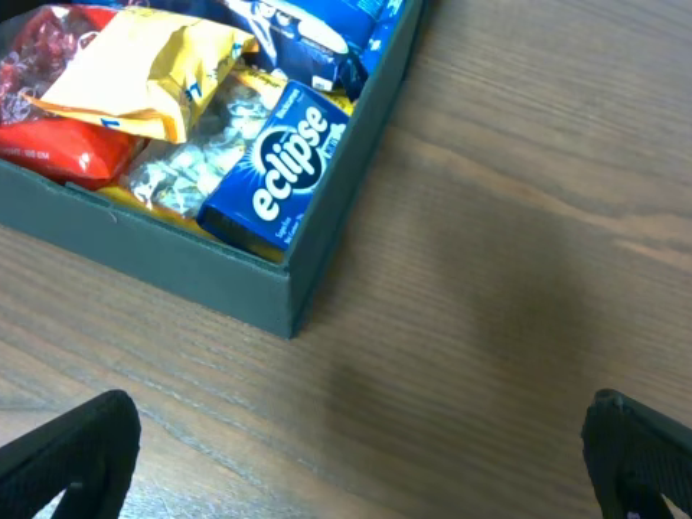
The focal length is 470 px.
Operator: Is the gripper's right side, from the camera's view, the side facing the yellow packet at <136, 85>?
Robot: no
Operator: Someone named the side of the blue packet at <254, 208> that the yellow packet at <136, 85> is on and got it right. Which side did they name, left or right?
Robot: left
Operator: If a horizontal line swept up the image from its bottom edge, which would it touch first, the blue packet at <254, 208> or the yellow packet at <136, 85>?
Robot: the blue packet
